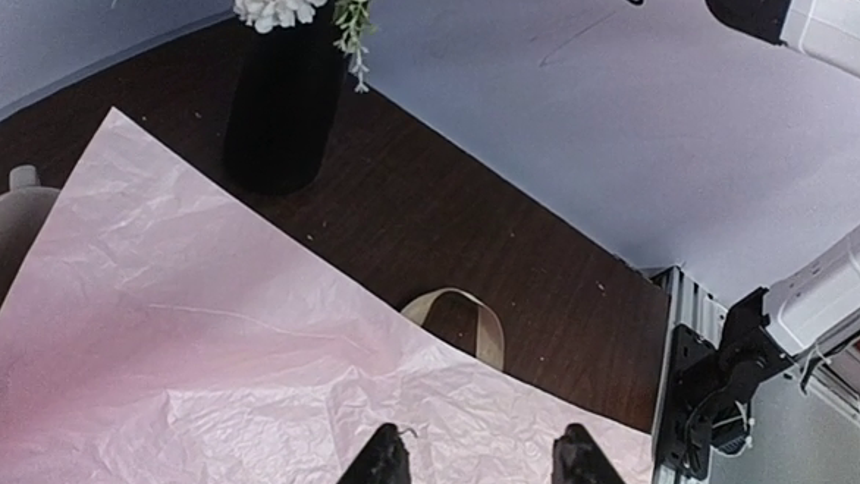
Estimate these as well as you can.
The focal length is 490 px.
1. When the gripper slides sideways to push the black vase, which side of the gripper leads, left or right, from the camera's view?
left
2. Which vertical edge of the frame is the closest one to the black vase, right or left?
left
